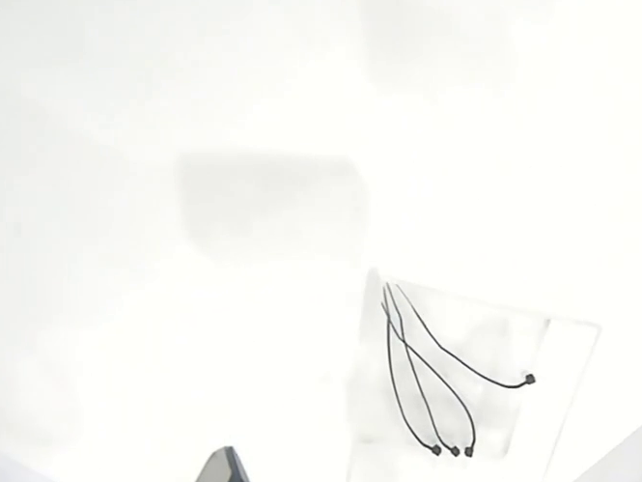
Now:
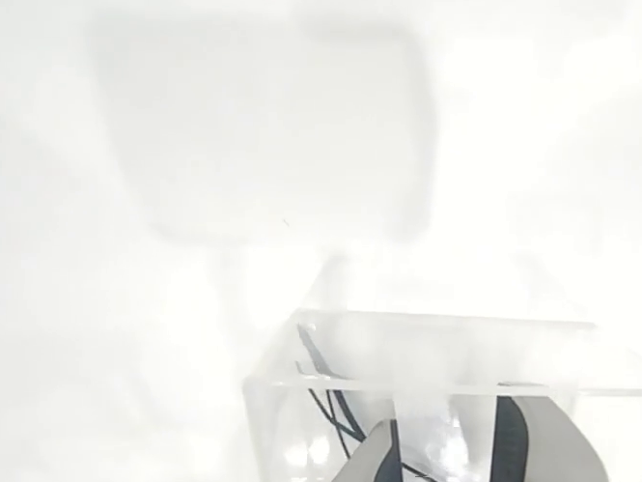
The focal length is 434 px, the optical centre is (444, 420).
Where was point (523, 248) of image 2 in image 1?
[447, 216]
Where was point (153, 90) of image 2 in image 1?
[225, 101]
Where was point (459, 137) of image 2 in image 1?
[406, 144]
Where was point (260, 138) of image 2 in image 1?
[286, 134]
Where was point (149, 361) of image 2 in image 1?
[193, 276]
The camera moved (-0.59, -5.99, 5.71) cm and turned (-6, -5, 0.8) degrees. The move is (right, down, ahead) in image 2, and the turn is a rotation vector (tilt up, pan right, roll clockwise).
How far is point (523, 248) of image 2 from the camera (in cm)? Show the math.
Same point in image 1: (447, 216)
Lens distortion: small
Without the rotation = (447, 216) rotated by (6, 5, -0.8) degrees = (483, 156)
Disparity in y = 156 - 248 = -92 px
Pixels from centre = 156 - 420 = -264 px
Depth = (focal length * move down - pixels from centre * move ahead) / disparity = (434 * (-5.99) - (-264) * 5.71) / (-92) = (-2599.66 - (-1507.44)) / (-92) = -1092.22 / (-92) = 11.9 cm
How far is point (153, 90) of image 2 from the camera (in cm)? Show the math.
Same point in image 1: (225, 101)
Lens distortion: small
Without the rotation = (225, 101) rotated by (6, 5, -0.8) degrees = (249, 44)
Disparity in x = 249 - 153 = 96 px
Pixels from centre = 249 - 444 = -195 px
Depth = (focal length * move right - pixels from centre * move ahead) / disparity = (434 * (-0.59) - (-195) * 5.71) / 96 = (-256.06 - (-1113.45)) / 96 = 857.39 / 96 = 8.9 cm
